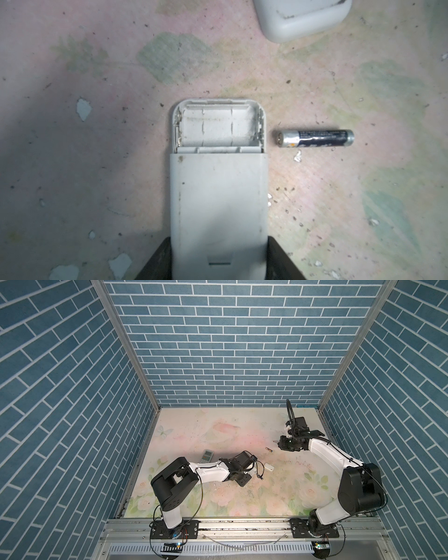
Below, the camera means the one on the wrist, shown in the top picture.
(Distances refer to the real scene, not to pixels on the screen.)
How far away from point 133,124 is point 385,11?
0.572ft

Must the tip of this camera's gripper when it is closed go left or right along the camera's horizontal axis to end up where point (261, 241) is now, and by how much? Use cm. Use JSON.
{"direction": "right", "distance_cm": 2.5}

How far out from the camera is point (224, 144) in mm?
97

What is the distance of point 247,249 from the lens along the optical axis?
8.5cm

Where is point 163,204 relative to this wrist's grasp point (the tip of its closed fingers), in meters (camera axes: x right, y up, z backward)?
(-0.034, 0.021, -0.005)

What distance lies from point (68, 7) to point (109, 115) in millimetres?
68

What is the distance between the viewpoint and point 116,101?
0.10 metres

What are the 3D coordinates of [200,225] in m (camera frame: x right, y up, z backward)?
(-0.010, -0.036, -0.085)

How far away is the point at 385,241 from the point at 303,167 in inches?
2.74

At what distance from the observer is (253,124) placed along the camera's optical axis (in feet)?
0.32

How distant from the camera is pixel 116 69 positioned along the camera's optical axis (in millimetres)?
99

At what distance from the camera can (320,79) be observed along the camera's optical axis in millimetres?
101

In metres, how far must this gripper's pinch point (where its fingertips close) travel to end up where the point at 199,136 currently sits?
0.06

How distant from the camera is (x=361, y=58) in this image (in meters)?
0.10

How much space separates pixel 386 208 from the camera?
10.1 centimetres

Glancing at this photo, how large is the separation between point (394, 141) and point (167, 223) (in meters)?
0.15

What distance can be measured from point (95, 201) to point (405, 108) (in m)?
0.20

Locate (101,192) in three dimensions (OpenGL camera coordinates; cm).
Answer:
(-7.3, -2.3, -9.9)

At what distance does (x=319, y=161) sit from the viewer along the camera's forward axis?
0.330 ft

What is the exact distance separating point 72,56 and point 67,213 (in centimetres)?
9.2

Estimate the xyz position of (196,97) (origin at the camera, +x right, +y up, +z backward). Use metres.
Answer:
(-0.014, 0.033, -0.100)
